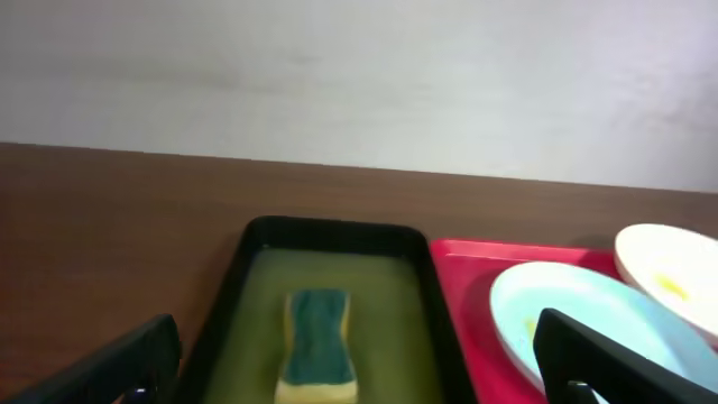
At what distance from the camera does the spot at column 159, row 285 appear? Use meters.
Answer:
0.340
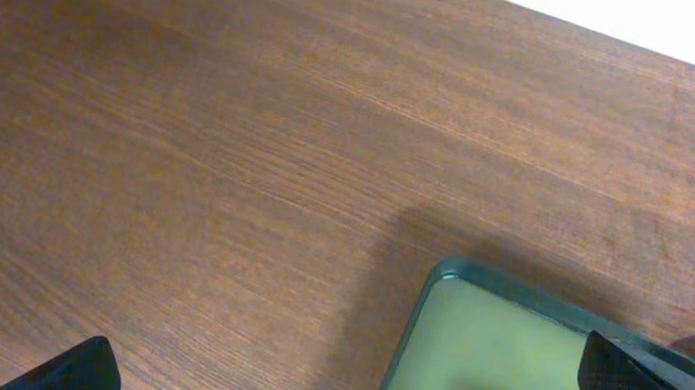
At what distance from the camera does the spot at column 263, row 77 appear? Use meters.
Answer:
0.404
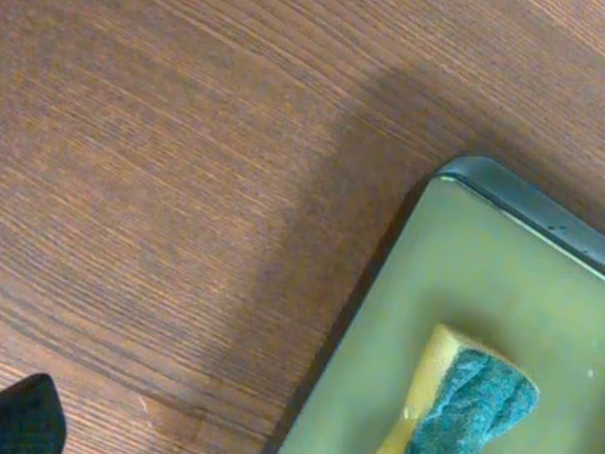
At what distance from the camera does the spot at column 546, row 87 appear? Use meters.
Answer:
0.298
